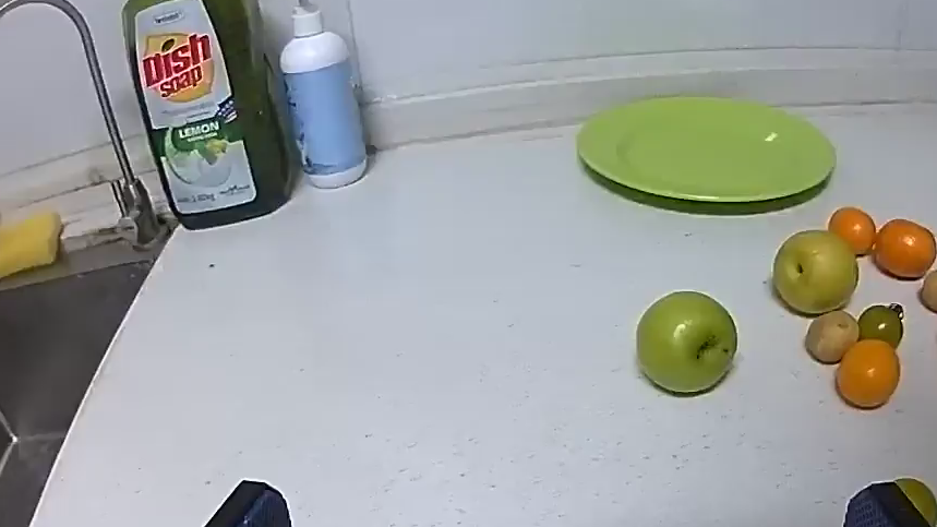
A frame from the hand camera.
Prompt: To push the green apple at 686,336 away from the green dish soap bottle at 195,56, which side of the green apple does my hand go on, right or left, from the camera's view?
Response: left

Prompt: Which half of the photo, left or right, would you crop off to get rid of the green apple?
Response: right

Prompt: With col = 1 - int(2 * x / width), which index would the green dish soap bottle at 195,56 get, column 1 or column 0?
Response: column 1

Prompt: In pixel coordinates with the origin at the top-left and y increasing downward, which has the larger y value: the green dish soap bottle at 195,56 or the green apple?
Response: the green apple

